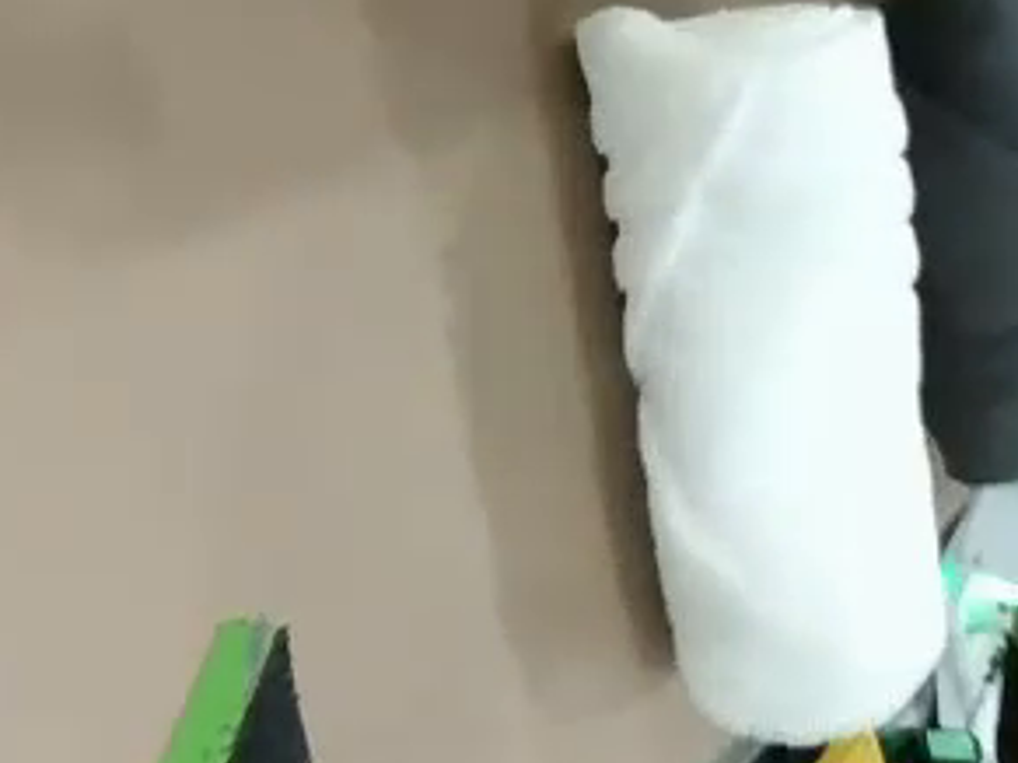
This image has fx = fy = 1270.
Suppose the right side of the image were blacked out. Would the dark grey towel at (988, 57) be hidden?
yes

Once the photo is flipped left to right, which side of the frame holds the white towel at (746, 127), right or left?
left

